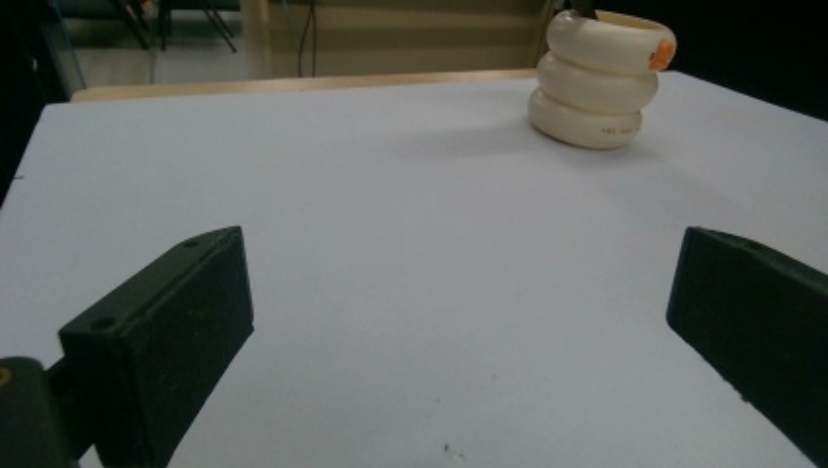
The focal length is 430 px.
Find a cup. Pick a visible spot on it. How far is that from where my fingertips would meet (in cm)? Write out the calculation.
Where the fingertips would meet: at (450, 262), depth ≈ 11.4 cm
Cup: at (610, 51), depth ≈ 32.5 cm
Forward = object depth - fingertip depth = 32.5 - 11.4 = 21.1 cm
Right of the fingertips ≈ 14.2 cm
Down from the fingertips ≈ -14.9 cm
Straight-line distance = √(forward² + right² + down²) = √(21.1² + 14.2² + (-14.9)²) = 29.5 cm
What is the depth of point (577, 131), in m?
0.364
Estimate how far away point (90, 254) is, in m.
0.206
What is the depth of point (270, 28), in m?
1.418
